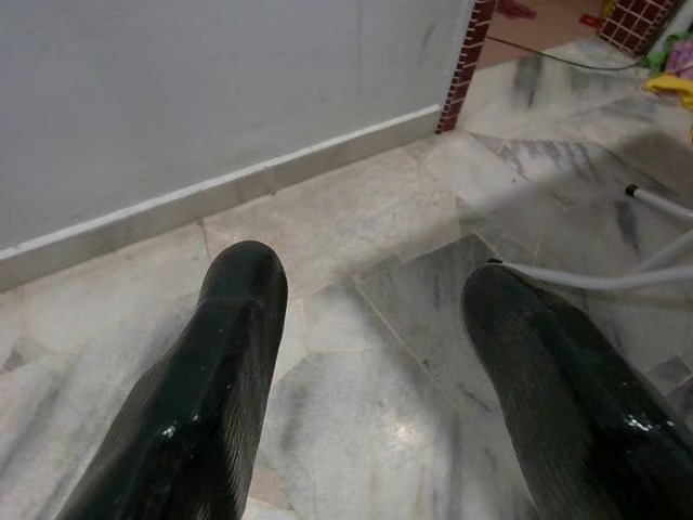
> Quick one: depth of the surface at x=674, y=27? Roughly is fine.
about 1.47 m
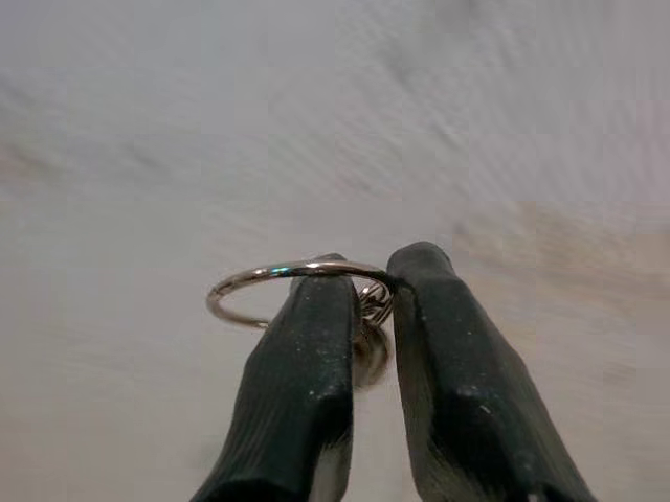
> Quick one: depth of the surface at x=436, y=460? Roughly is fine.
about 0.06 m
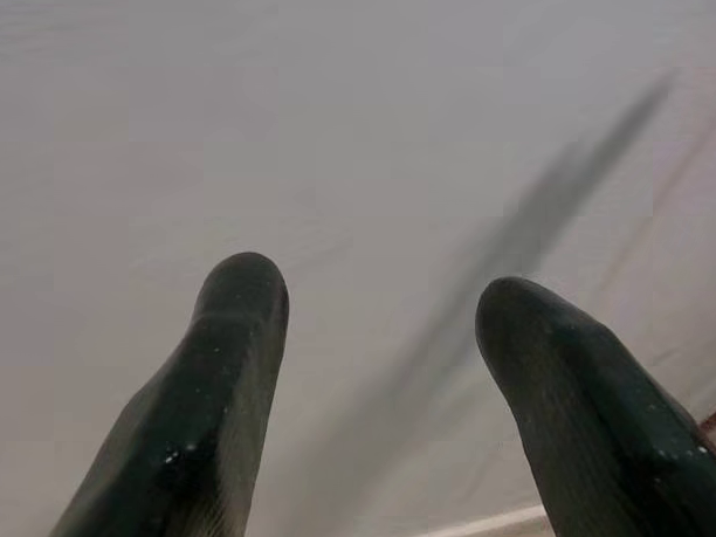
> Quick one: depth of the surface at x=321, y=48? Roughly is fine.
about 0.19 m
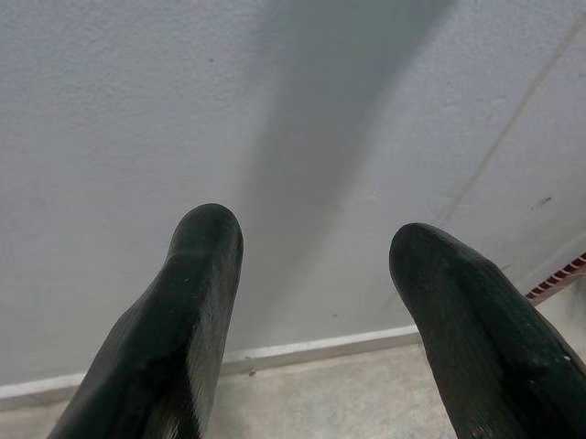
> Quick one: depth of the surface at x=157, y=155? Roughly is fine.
about 0.28 m
